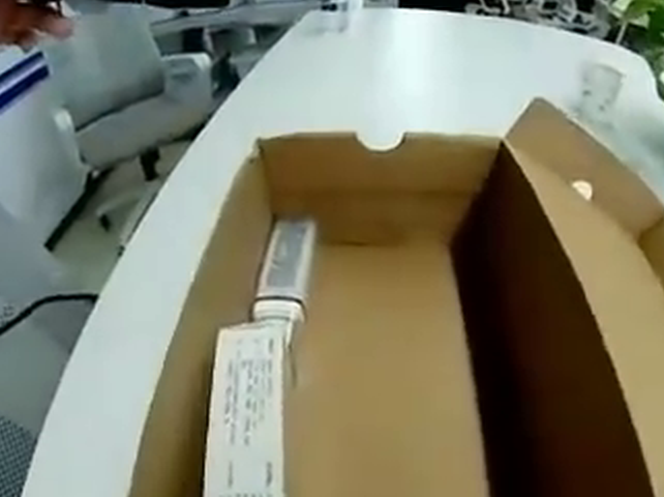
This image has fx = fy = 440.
1. how much further back is the surface at (197,108) compared to the white tube at (286,268)
(in cm)
The surface at (197,108) is 132.2 cm farther back.
2. how much further back is the surface at (145,375) compared to the surface at (534,243)
(in cm)
The surface at (145,375) is 3.8 cm farther back.
3. how much further back is the surface at (81,65) compared to the surface at (445,278)
(in cm)
The surface at (81,65) is 117.1 cm farther back.
4. how much further back is the surface at (27,125) compared to the surface at (327,351)
(in cm)
The surface at (27,125) is 123.0 cm farther back.
